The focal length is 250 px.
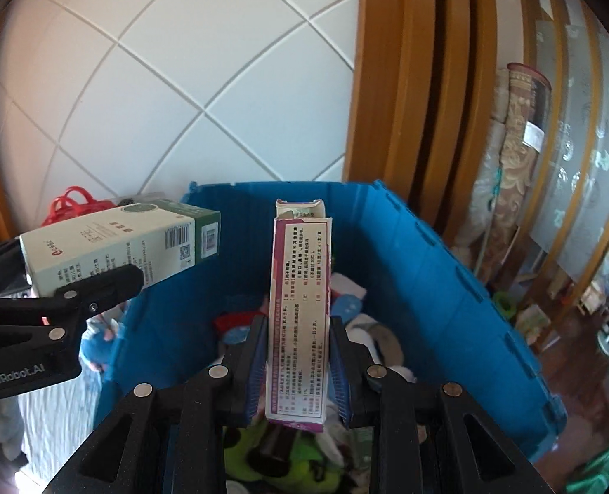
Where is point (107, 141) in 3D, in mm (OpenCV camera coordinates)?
(-603, -332, 559)

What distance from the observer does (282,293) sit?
0.119 meters

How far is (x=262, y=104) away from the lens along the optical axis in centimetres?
65.4

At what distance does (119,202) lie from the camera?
2.184 feet

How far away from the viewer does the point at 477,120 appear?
598mm

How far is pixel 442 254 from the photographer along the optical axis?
314 mm

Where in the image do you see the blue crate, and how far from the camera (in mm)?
(447, 284), 300 mm

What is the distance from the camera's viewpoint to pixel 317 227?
5.19 inches

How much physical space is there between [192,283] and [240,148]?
1.675 feet

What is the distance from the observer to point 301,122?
69.6 cm

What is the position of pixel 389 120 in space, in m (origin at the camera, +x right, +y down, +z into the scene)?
(0.238, -0.355, 0.622)

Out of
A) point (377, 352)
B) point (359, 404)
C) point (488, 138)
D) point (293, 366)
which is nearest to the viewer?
point (359, 404)

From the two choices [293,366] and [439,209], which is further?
[439,209]

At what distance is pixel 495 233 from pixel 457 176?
0.333 meters

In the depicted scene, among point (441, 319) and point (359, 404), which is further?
point (441, 319)

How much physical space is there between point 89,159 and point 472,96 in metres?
1.234

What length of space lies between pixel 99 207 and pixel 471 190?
118.5cm

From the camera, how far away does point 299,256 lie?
127mm
